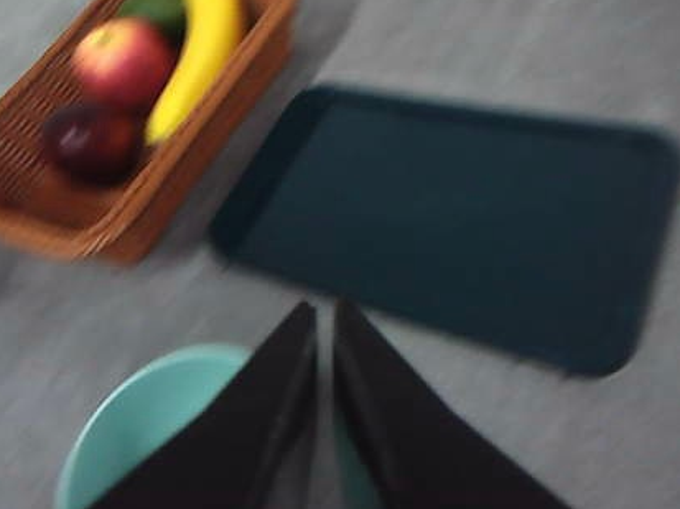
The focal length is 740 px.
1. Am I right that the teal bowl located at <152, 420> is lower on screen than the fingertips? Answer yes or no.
Yes.
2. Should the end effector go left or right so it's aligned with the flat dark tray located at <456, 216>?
Right.
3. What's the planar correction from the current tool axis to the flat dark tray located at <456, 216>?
8.1 centimeters right and 12.8 centimeters down.
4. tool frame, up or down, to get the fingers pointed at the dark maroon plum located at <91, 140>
Down.
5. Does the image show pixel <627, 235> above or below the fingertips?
Above.
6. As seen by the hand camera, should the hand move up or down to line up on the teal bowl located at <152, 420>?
Down.
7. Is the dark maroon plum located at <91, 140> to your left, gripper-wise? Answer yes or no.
Yes.
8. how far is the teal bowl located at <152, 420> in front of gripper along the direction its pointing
20.0 centimeters.
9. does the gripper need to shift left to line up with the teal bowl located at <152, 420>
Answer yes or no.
Yes.
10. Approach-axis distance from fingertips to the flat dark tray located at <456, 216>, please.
29.5 centimeters.
